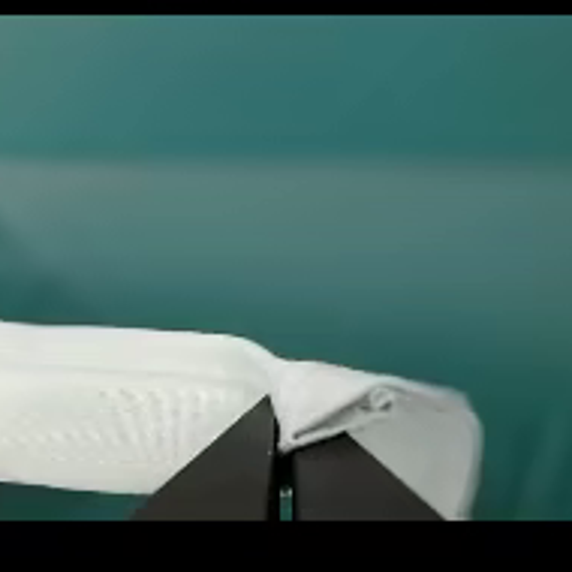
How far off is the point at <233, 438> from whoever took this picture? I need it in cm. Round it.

14 centimeters

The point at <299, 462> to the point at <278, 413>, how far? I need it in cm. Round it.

2 centimeters

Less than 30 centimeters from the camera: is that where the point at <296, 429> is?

yes

